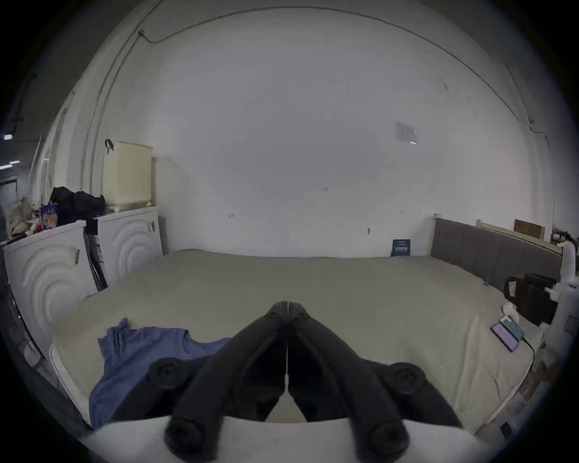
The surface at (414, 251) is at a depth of one thousand one hundred sixty-two millimetres.
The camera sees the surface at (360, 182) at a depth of one thousand ninety millimetres.
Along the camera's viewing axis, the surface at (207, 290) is six hundred forty-eight millimetres out.
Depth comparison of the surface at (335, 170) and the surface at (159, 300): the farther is the surface at (335, 170).
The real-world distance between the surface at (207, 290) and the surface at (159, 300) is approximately two hundred thirteen millimetres.
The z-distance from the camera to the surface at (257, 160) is one thousand eighty-seven millimetres.
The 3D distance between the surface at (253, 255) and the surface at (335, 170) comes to eight hundred twenty-five millimetres.
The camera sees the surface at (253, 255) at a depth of one thousand two hundred six millimetres.
